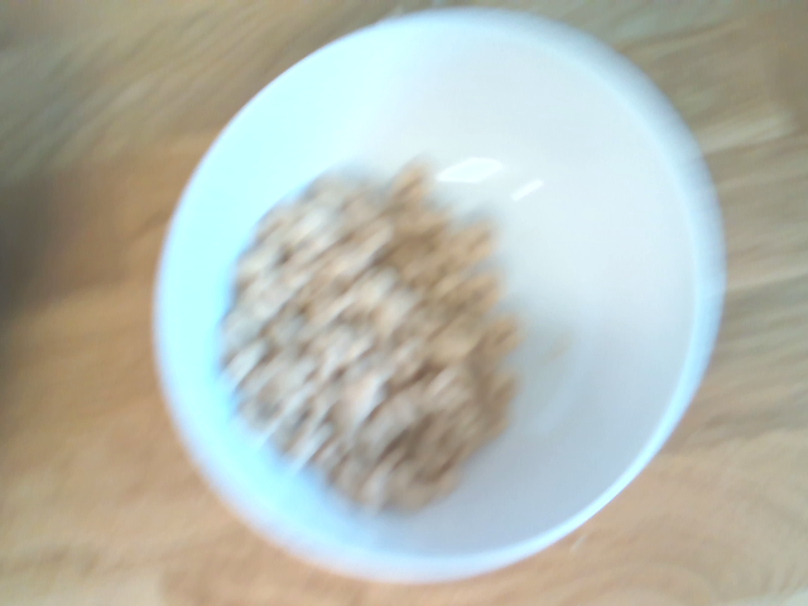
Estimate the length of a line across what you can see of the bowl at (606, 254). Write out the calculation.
Actual span: about 21.2 cm
Edges: (201, 469), (677, 117)
Span in pixels = sqrt((677 - 201)^2 + (469 - 117)^2) = 592 px
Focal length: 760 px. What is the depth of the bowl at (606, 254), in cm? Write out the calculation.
Distance = focal length * actual span / span in pixels = 760 * 21.2 / 592 = 27.2 cm
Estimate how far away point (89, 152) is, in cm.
29.5
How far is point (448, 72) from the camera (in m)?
0.243
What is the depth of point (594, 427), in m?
0.234
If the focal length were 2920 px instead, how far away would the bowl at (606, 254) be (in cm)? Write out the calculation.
Distance = focal length * actual span / span in pixels = 2920 * 21.2 / 592 = 104.6 cm
